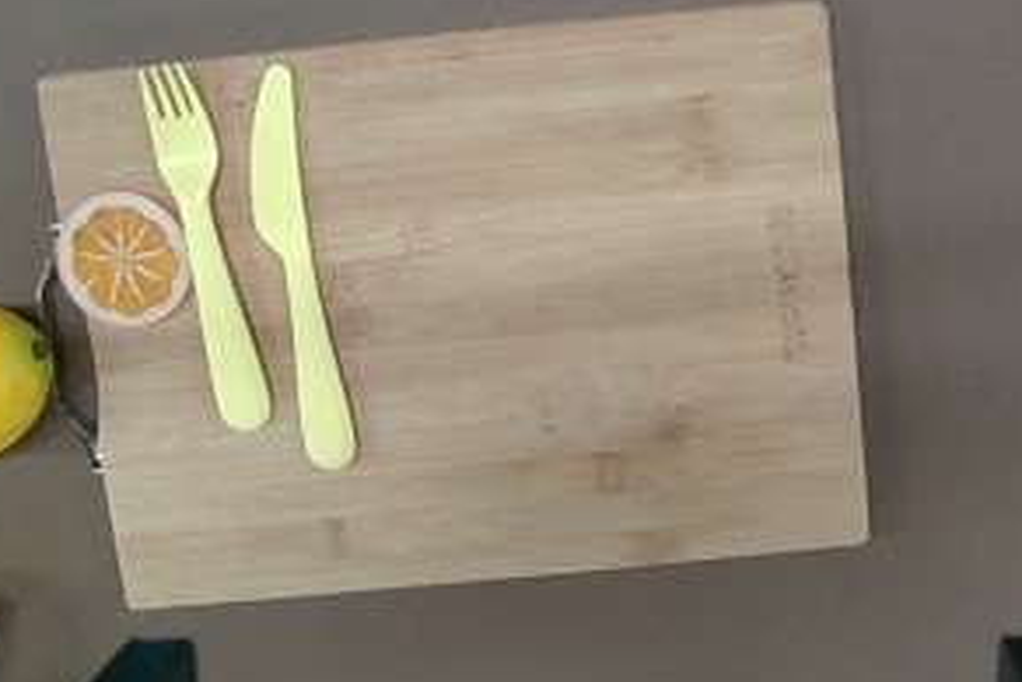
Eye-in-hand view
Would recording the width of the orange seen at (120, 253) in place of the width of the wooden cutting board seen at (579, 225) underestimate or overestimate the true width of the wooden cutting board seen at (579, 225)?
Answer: underestimate
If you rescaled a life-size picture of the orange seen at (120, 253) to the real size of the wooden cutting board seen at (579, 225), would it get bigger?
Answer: yes
